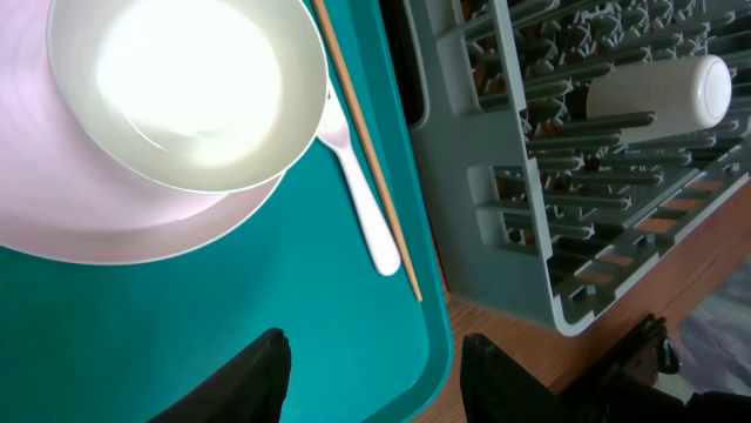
<question>Calling sorted(objects, key=lambda o: o.y) on pixel coordinates with y pointing down, which is first, the white fork near (335, 127) or the thin wooden stick near (387, 199)?
a. the thin wooden stick
b. the white fork</question>
<answer>b. the white fork</answer>
<question>Should the camera swing left or right to bring the white bowl near (191, 76) toward the centre of the view?
a. left
b. right</question>
<answer>a. left</answer>
<question>If the pale pink plate near (89, 215) were shoved to the left across the picture, would it head toward the edge or the middle?
a. the middle
b. the edge</question>
<answer>b. the edge</answer>
<question>If the picture were mirrored top-to-bottom, would the white fork near (335, 127) then sit nearer the bottom edge than the thin wooden stick near (387, 199)?
a. no
b. yes</question>
<answer>b. yes</answer>
<question>After a quarter turn to the left, which edge would the white bowl near (191, 76) be closer to, the top or bottom?
a. top
b. bottom</question>
<answer>b. bottom</answer>
